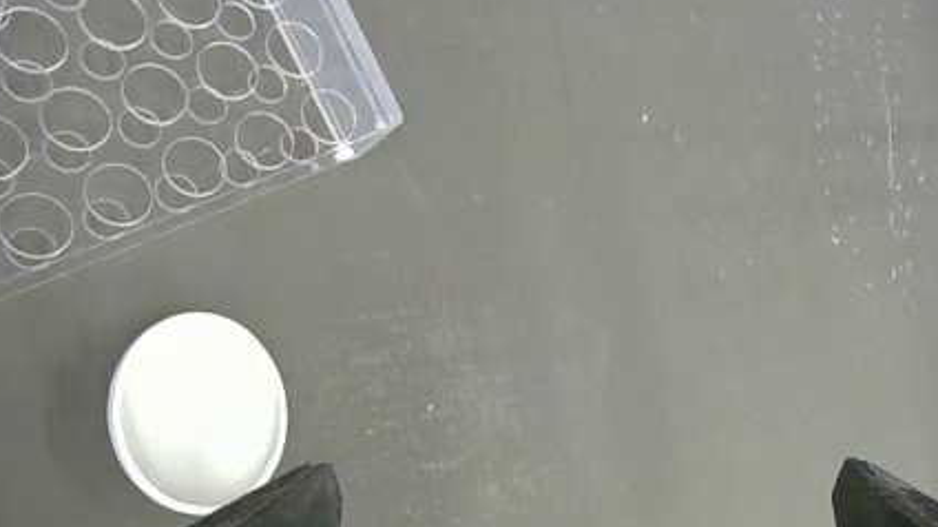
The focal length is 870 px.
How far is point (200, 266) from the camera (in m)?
0.239
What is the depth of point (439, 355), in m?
0.277
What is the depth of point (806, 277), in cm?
37.4
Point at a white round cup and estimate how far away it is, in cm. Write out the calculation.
Position in the image: (195, 393)
Edge pixels: (116, 451), (277, 371)
Apparent size = √((277 - 116)² + (451 - 371)²) = 180 px
Physical size ≈ 4.9 cm
Depth = focal length · physical size / apparent size = 870 · 4.9 / 180 = 23.7 cm
